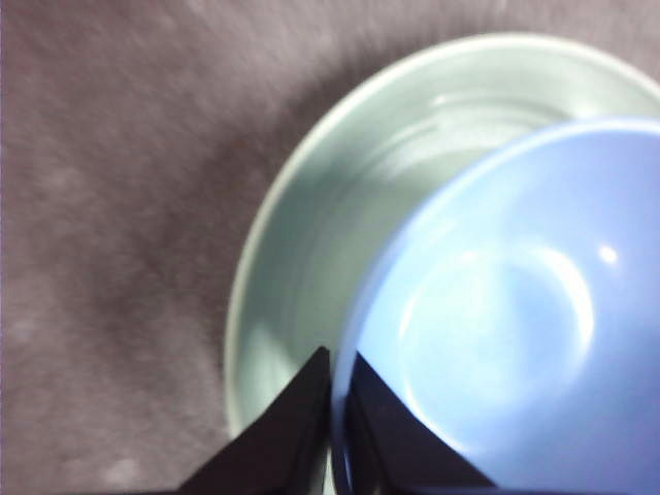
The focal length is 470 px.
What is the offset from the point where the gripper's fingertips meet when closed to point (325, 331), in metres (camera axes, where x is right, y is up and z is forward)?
(-0.005, 0.001, 0.035)

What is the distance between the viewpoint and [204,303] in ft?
0.493

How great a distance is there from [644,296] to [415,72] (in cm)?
10.6

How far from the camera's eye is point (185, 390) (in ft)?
0.486

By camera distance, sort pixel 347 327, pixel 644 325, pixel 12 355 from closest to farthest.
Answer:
1. pixel 347 327
2. pixel 12 355
3. pixel 644 325

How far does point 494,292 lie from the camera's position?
0.161 meters

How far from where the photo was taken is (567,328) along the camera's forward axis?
0.538ft

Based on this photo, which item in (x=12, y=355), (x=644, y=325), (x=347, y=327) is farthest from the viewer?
(x=644, y=325)

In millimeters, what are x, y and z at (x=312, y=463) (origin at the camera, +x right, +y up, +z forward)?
(-5, -40, 88)

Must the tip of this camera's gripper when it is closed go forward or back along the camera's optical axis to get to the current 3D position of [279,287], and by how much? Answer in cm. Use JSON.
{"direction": "forward", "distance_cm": 3.0}

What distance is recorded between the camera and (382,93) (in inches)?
6.02

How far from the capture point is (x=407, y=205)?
169mm

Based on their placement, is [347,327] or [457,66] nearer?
[347,327]

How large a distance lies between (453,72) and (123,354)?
14.1 cm

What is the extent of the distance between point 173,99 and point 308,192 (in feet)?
0.169

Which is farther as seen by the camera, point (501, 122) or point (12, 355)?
point (501, 122)

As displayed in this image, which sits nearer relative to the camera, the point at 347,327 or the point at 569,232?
the point at 347,327

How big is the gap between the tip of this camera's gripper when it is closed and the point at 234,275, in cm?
5.0

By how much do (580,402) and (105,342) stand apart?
0.512 feet

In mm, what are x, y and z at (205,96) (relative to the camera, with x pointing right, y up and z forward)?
(-43, 49, 152)

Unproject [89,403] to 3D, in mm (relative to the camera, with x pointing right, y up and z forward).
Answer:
(-74, -47, 141)

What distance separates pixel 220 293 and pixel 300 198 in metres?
0.040

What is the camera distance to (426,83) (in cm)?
16.0

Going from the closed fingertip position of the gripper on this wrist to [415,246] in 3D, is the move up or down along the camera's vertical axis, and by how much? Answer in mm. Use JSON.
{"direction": "up", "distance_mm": 30}

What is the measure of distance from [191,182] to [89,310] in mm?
50

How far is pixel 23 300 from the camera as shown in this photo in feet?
0.450

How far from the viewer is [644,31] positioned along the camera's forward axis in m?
0.198
